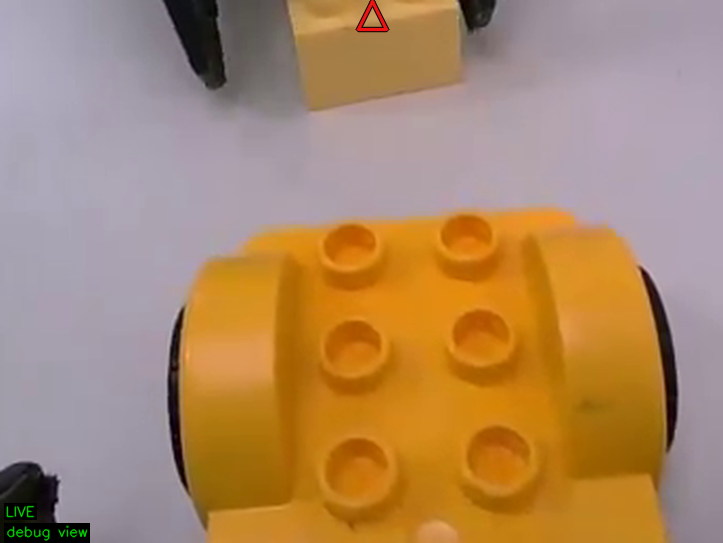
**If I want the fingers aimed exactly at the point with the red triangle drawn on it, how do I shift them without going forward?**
Left 8 mm; up 37 mm

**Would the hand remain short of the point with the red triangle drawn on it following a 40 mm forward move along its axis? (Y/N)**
Y

